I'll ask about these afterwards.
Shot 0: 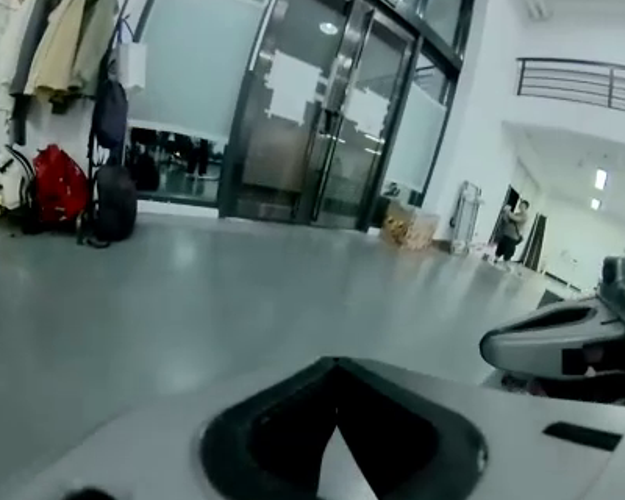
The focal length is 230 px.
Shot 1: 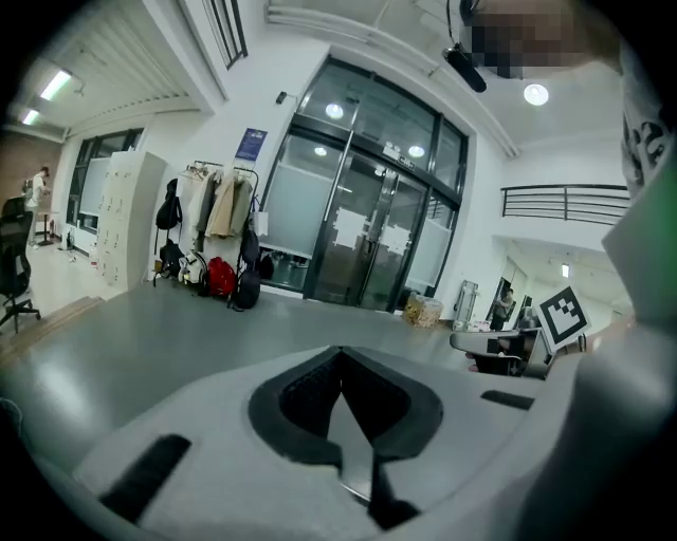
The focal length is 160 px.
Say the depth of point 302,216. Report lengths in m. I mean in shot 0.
2.51
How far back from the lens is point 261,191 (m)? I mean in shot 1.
1.96
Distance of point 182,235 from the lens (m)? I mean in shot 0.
1.53
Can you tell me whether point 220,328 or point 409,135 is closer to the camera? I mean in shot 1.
point 220,328
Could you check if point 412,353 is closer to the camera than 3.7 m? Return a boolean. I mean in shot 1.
true
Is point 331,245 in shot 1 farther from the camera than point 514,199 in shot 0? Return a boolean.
false
